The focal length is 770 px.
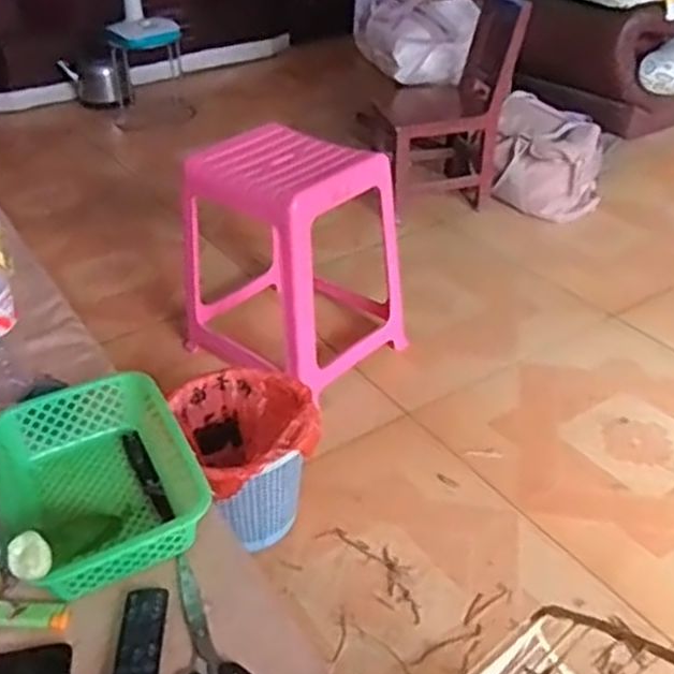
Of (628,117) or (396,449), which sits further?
(628,117)

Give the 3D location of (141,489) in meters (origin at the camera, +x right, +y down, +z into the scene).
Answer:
(-0.203, 0.158, 0.794)

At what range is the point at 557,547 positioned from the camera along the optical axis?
4.196ft

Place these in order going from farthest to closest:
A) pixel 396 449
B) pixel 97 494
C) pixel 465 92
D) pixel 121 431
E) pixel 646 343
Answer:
pixel 465 92 → pixel 646 343 → pixel 396 449 → pixel 121 431 → pixel 97 494

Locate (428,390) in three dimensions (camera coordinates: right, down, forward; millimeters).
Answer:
(180, 104, 1559)

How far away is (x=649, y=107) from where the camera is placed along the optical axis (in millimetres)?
2236

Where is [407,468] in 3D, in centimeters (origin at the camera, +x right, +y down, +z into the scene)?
(12.5, 23.6, 142.0)

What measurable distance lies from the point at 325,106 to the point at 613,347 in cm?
142.9

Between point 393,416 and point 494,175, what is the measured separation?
3.020 feet

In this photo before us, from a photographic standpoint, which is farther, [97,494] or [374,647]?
[374,647]

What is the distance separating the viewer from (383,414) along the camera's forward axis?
1514 mm

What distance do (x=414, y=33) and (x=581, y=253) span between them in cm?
78.4

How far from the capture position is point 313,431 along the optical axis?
1.178 m

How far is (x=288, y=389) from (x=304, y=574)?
290 mm

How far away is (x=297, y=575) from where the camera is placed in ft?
4.038

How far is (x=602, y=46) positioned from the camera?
2.068 metres

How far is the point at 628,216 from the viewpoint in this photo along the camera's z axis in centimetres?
214.8

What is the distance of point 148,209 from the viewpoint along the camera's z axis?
230.1cm

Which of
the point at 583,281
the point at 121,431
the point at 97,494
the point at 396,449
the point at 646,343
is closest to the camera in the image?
the point at 97,494

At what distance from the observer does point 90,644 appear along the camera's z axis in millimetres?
659

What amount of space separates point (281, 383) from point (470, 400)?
1.467ft

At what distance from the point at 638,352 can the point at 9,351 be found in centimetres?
125.3
